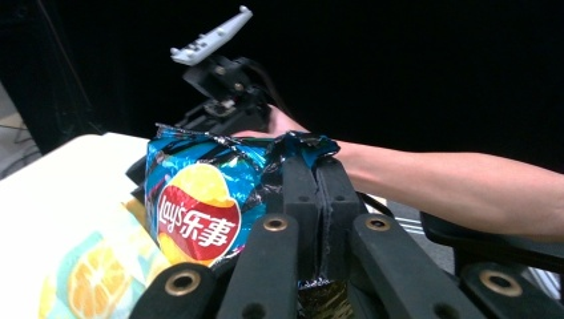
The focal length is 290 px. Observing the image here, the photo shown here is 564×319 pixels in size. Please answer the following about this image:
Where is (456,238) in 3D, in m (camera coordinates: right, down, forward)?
(0.223, 0.101, 0.367)

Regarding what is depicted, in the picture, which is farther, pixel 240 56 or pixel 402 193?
pixel 240 56

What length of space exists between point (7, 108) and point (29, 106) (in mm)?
539

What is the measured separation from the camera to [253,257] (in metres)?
0.061

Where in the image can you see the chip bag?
(200,205)

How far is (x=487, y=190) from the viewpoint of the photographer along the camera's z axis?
0.297m

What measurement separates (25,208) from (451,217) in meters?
0.534

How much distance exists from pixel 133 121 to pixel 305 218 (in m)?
1.648

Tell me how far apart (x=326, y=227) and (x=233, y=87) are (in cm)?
19.6

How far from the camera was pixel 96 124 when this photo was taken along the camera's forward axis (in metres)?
1.413

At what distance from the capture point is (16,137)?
1700mm

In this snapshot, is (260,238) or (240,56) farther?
(240,56)

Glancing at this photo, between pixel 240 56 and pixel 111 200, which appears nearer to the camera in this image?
pixel 111 200

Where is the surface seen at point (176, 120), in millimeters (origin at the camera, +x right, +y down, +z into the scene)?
(-542, -202, 1475)

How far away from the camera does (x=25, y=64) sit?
1.096 metres

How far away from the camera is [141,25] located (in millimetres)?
1244

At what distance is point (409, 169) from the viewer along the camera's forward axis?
1.010 ft

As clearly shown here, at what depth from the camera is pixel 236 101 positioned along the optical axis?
0.851ft
